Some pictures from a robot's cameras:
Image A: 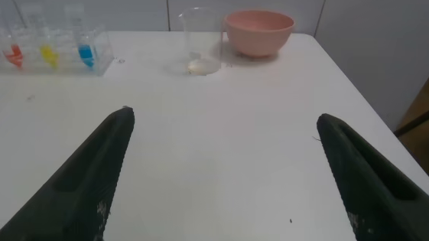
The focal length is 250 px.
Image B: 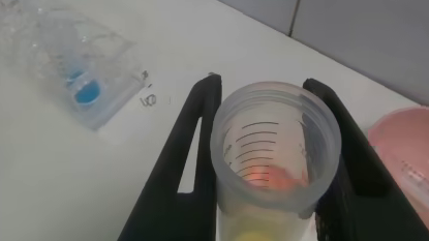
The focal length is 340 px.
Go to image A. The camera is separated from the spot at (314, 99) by 436 mm.
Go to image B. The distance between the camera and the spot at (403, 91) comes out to 404 mm.
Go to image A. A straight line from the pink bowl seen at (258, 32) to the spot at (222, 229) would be 376 mm long.
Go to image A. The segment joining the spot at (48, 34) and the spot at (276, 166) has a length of 463 mm.
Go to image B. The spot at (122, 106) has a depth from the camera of 399 mm.
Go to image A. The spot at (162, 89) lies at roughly 450 mm from the camera.
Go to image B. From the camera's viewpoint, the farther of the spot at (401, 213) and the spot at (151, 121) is the spot at (151, 121).
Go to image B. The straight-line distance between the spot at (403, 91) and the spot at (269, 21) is 199 mm.
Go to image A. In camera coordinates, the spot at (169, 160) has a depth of 315 mm.
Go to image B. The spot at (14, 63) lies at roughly 431 mm from the camera.
